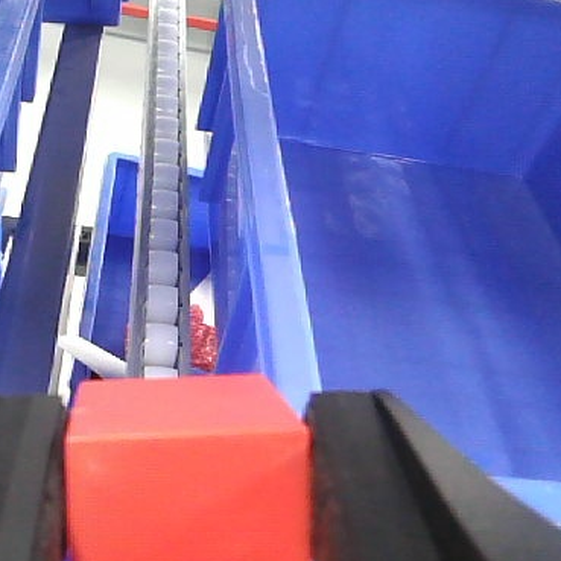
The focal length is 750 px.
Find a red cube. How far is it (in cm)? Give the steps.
Pixel: (187, 469)
Edges: (68, 507), (308, 501)
Size in pixels = √((308 − 68)² + (507 − 501)²) = 240 px
Physical size ≈ 3.2 cm
Depth = focal length × physical size ÷ size in pixels = 750 × 3.2 ÷ 240 = 10.0 cm
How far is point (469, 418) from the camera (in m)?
0.499
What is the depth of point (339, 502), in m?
0.085
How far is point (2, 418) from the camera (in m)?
0.101
